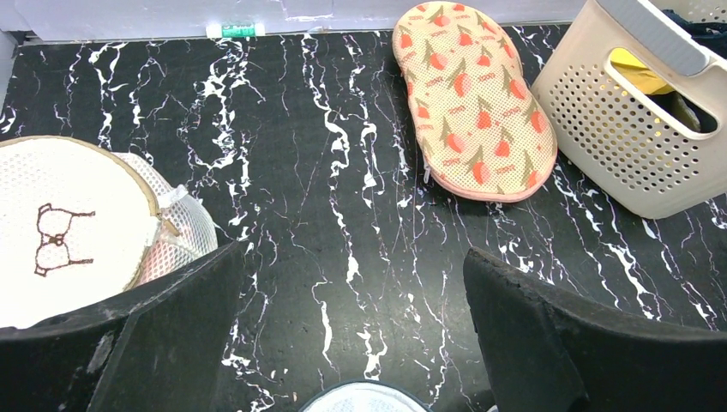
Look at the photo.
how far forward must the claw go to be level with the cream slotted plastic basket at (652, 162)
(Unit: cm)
~21.2 cm.
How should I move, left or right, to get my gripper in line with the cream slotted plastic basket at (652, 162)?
Right.
